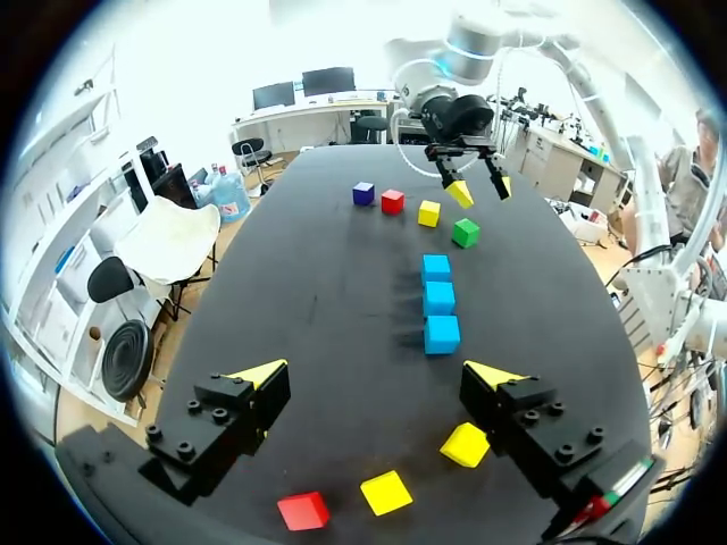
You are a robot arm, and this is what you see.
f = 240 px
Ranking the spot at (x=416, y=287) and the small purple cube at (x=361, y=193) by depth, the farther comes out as the small purple cube at (x=361, y=193).
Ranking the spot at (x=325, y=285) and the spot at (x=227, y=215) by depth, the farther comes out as the spot at (x=227, y=215).
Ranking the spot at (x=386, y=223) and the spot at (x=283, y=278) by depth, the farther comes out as the spot at (x=386, y=223).
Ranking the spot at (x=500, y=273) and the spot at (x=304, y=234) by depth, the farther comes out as the spot at (x=304, y=234).
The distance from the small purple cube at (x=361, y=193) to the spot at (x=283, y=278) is 211 millimetres.
